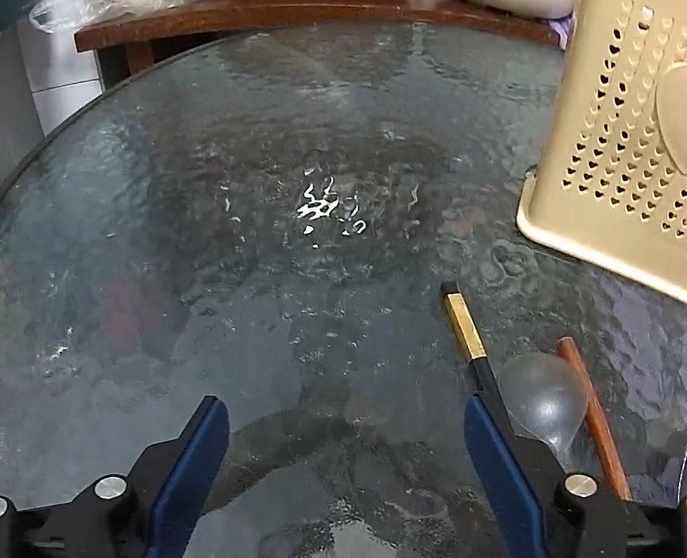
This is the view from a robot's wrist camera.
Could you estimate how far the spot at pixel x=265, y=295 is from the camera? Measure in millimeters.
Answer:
190
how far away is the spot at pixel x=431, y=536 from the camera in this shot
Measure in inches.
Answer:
5
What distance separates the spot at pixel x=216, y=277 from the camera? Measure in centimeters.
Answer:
20
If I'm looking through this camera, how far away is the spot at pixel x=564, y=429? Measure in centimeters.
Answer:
14
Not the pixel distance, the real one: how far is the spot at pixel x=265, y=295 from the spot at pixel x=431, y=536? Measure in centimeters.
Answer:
12
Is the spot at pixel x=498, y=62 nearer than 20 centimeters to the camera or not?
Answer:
No
